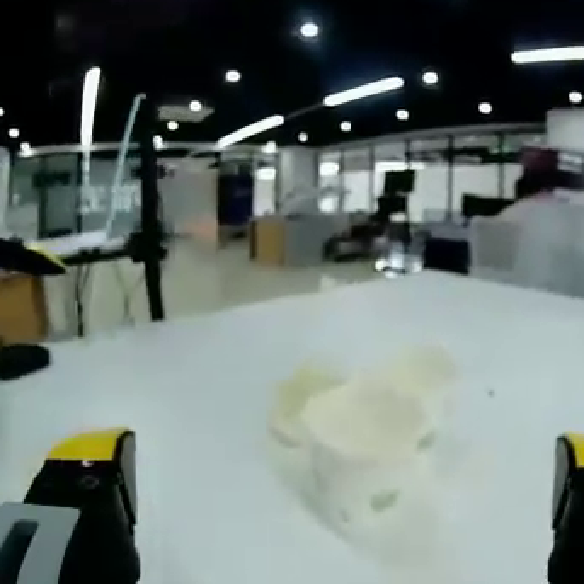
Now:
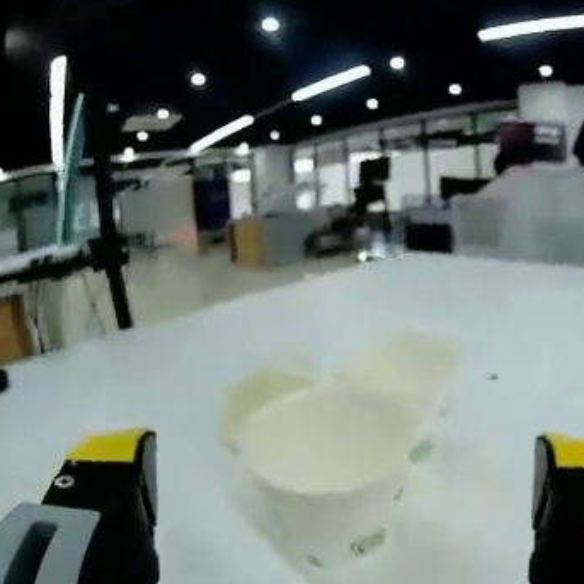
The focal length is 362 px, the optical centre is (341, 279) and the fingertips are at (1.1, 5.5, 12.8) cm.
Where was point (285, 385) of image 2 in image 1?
[322, 383]
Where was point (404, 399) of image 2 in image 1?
[420, 399]
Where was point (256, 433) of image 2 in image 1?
[317, 415]
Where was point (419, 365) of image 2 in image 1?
[437, 375]
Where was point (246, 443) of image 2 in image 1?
[310, 422]
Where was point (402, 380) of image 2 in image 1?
[417, 385]
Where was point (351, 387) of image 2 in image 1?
[380, 387]
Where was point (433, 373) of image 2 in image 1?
[439, 381]
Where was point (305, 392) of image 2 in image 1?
[342, 389]
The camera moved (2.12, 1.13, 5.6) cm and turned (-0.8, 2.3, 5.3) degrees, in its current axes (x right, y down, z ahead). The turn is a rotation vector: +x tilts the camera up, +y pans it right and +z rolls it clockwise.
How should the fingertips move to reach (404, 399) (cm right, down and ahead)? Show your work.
Same point in image 1: (420, 399)
Lens distortion: too large to triangulate
Estimated depth: about 16.1 cm
Right of the camera: about 2.9 cm
Down from the camera: about 5.6 cm
From the fingertips = (right, down, depth) - fingertips = (2.9, 5.6, 16.1) - (1.1, 5.5, 12.8) = (1.8, 0.1, 3.3) cm
Between the fingers? no
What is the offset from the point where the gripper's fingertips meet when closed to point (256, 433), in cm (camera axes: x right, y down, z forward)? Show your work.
Same point in image 1: (317, 415)
Lens distortion: too large to triangulate
Estimated depth: about 14.1 cm
Right of the camera: about -3.6 cm
Down from the camera: about 6.5 cm
From the fingertips = (right, down, depth) - fingertips = (-3.6, 6.5, 14.1) - (1.1, 5.5, 12.8) = (-4.7, 1.0, 1.3) cm
Between the fingers? maybe
